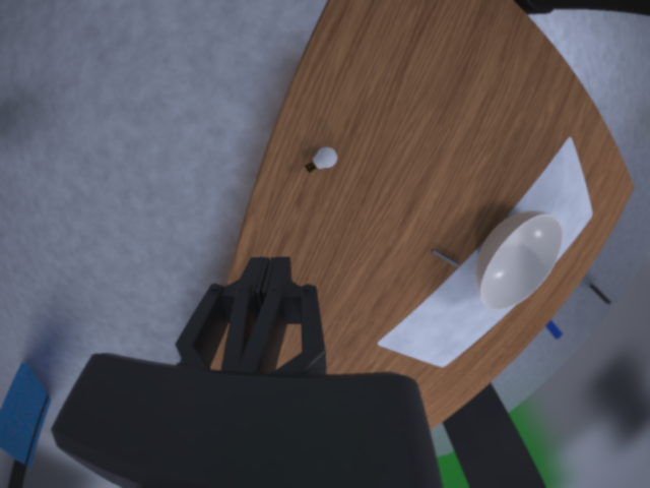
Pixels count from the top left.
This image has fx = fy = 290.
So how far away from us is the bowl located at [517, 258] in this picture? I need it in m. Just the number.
0.448
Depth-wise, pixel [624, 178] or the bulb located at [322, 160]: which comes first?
bulb located at [322, 160]
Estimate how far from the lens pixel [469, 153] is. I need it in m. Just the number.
0.333
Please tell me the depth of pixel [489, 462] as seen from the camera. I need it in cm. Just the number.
107.2
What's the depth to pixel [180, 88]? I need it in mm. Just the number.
745
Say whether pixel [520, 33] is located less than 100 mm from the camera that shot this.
nope
